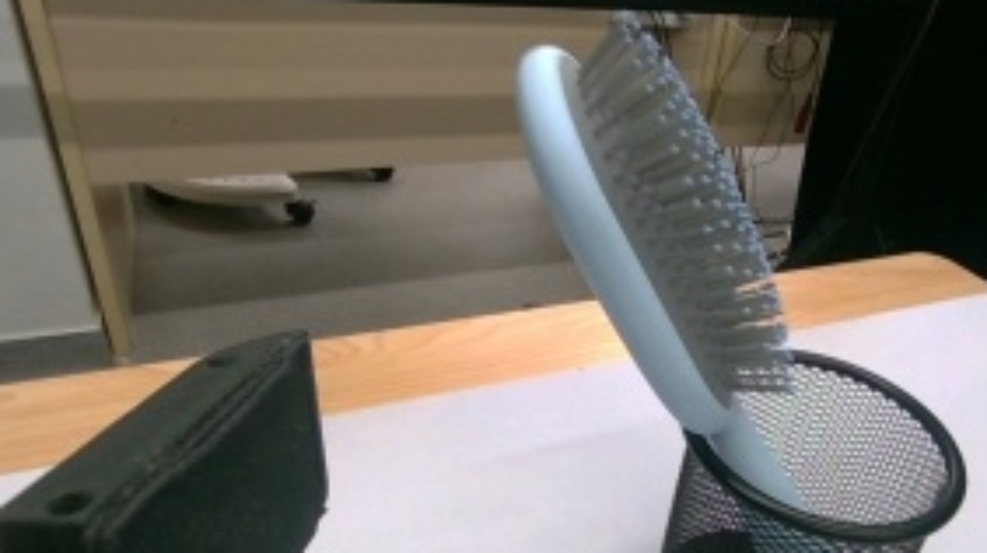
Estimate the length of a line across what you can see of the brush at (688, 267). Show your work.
Real span ≈ 4.4 cm
Endpoints: (607, 308), (757, 233)
Span in the image = √((757 - 607)² + (308 - 233)²) = 168 px
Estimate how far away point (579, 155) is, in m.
0.172
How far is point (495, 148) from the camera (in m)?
1.470
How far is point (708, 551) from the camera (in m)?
0.240
